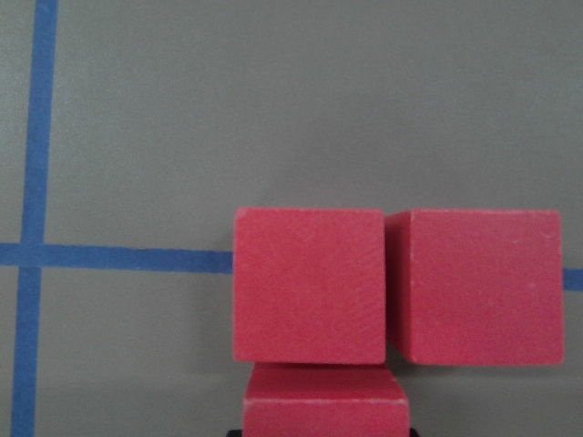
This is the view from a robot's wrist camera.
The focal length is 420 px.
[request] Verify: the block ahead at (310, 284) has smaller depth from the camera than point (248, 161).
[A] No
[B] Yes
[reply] B
